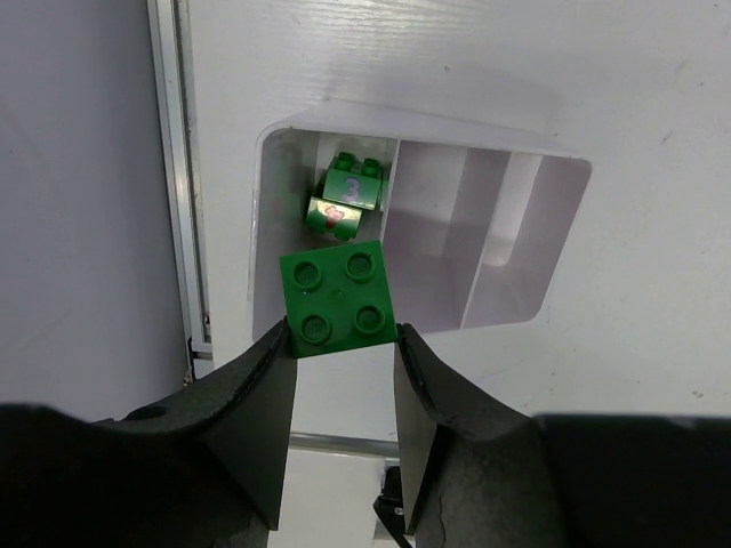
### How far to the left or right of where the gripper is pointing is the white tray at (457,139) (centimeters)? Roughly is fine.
4 cm to the right.

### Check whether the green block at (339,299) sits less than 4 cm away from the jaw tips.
Yes.

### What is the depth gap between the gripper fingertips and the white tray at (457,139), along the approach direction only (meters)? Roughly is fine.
About 0.07 m.

